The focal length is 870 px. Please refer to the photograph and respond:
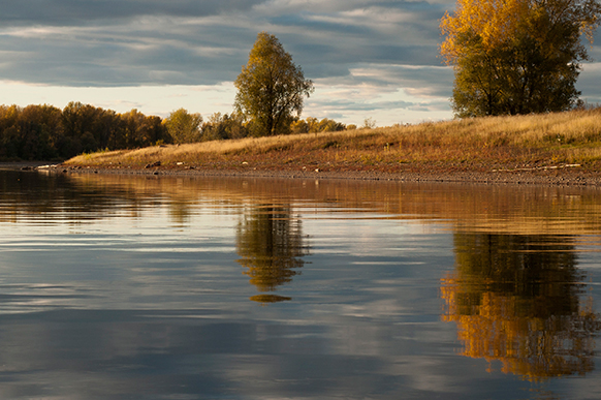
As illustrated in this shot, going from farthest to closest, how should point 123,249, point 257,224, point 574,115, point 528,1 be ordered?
point 528,1, point 574,115, point 257,224, point 123,249

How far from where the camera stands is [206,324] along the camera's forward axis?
24.9ft

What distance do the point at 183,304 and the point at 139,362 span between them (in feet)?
7.69

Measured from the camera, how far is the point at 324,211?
72.1 ft

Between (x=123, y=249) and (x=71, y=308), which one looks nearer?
(x=71, y=308)

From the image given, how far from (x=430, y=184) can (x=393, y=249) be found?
25123 millimetres

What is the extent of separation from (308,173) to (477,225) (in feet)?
115

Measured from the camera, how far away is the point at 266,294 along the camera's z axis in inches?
362

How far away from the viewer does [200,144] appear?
250 feet

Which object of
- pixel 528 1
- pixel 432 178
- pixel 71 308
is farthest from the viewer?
pixel 528 1

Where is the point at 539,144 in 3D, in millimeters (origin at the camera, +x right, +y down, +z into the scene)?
(13572, -3166, 49007)

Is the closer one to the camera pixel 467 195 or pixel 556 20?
pixel 467 195

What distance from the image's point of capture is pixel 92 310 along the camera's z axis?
27.2 feet

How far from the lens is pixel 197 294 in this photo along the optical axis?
9.20m

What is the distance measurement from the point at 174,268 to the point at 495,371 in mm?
6175

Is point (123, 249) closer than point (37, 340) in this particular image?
No

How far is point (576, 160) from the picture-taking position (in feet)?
138

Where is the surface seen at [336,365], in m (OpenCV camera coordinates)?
(0.25, 1.17, 6.15)

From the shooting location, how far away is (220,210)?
2247 cm

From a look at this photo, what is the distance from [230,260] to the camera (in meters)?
12.1

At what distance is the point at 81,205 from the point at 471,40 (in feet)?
168

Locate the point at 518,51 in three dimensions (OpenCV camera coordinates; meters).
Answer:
(17.64, -12.01, 69.74)

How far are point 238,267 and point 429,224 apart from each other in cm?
694
